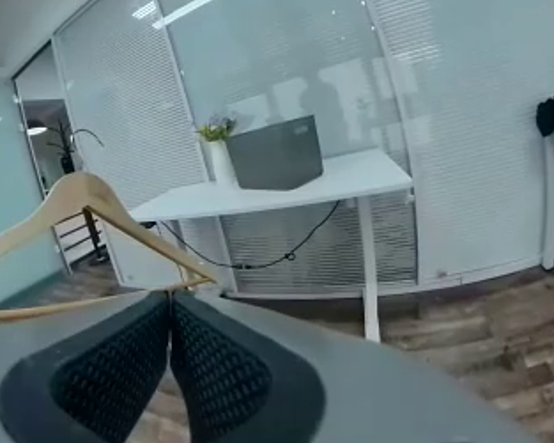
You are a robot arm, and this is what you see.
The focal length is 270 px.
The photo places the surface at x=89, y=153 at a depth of 168 cm.
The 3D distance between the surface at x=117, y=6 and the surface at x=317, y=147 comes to 168 cm.
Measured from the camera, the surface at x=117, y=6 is 121 cm away.
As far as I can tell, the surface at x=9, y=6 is 119 cm from the camera.
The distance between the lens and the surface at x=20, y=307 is 175 cm.
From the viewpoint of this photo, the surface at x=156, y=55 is 133 cm away.
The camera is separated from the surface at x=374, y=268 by 124 cm.
